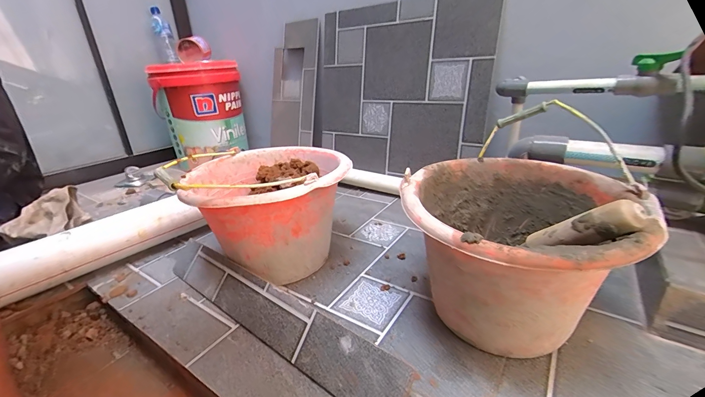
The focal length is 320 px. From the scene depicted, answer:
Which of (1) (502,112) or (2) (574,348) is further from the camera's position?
(1) (502,112)

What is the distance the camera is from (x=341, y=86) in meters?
0.95

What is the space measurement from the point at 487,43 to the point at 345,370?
2.431 ft

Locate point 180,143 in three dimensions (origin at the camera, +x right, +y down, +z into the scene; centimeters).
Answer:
(-62.1, -19.9, 114.7)

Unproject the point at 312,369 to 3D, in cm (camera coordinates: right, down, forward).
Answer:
(-4.9, 21.2, 39.3)

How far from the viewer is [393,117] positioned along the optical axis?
88.0 centimetres

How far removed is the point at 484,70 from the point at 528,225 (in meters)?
0.41

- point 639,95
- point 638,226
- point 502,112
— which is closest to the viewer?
point 638,226

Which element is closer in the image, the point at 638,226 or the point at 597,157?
the point at 638,226

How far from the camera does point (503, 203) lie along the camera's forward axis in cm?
54.0

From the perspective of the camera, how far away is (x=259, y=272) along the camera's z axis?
535 millimetres

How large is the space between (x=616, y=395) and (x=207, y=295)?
0.58 m

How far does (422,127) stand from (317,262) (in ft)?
1.56

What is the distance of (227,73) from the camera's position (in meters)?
1.16

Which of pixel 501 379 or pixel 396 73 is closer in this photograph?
pixel 501 379

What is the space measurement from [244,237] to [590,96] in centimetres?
61.9

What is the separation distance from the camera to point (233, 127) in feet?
3.89

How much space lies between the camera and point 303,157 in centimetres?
67.9

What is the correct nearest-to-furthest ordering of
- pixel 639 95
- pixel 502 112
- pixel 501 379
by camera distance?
pixel 501 379
pixel 639 95
pixel 502 112

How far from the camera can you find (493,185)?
53.9 centimetres

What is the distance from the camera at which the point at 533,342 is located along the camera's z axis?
1.242ft

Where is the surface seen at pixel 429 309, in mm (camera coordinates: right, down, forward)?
(119, 171, 490)

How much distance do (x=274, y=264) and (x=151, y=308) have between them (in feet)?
0.69
